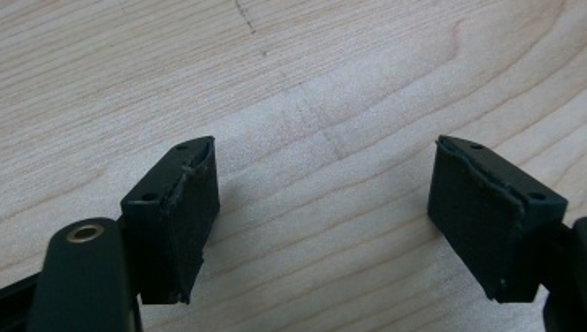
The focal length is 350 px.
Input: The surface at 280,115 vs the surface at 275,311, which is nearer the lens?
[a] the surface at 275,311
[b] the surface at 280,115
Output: a
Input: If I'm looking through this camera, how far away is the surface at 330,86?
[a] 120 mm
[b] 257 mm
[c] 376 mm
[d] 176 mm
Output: a
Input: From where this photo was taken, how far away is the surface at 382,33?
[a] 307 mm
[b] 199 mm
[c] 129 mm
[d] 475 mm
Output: c
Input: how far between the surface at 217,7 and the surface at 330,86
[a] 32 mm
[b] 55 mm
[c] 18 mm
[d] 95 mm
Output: b
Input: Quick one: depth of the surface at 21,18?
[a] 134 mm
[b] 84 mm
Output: a
